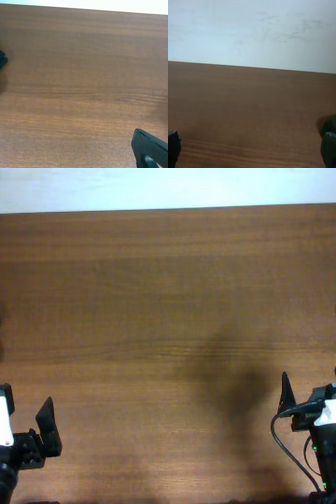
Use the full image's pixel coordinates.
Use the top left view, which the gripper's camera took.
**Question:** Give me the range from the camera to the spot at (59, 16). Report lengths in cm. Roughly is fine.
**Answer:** 59 cm

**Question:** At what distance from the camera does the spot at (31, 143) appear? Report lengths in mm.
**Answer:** 331 mm

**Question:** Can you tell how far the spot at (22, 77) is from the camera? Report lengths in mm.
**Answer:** 418 mm

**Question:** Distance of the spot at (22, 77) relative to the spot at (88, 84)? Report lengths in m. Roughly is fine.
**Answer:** 0.19 m

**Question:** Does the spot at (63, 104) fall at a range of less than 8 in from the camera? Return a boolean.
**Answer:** false

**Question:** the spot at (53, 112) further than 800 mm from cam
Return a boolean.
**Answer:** false

